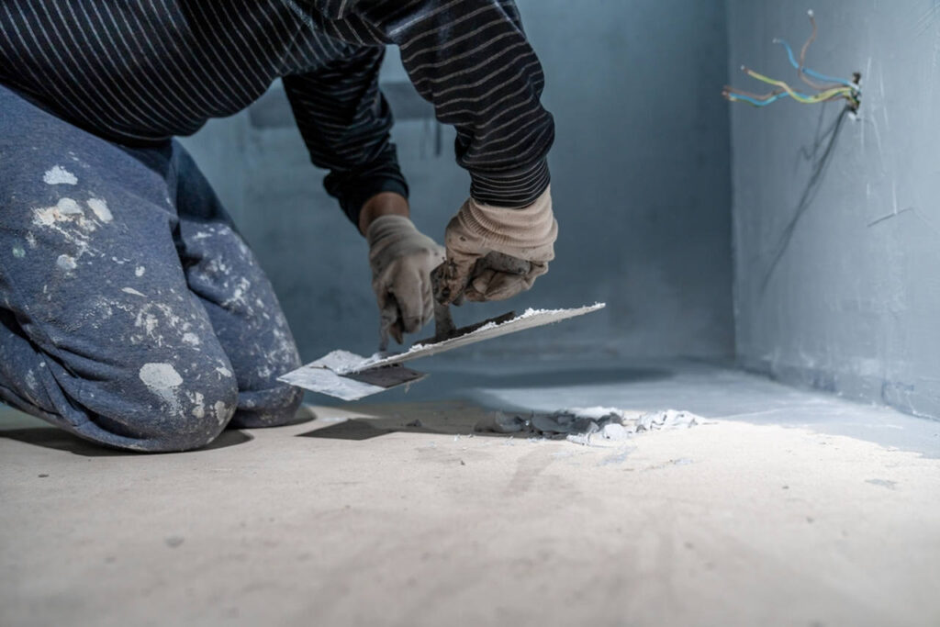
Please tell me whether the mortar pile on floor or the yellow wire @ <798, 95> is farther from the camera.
yellow wire
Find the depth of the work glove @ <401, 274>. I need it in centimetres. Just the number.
132.6
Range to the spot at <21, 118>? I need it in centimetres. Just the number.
113.5
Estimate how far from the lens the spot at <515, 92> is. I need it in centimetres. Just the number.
99.3
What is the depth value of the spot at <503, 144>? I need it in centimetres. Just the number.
100.9
